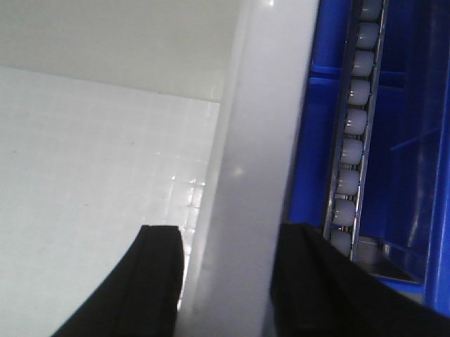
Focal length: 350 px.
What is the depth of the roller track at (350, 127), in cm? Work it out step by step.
Actual size ≈ 3.9 cm
Opposite edges: (335, 126), (371, 130)
Size in pixels = √((371 - 335)² + (130 - 126)²) = 36 px
Depth = focal length × actual size / size in pixels = 350 × 3.9 / 36 = 37.9 cm
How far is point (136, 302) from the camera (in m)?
0.08
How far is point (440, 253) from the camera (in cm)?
24.5
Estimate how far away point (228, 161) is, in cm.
9.4
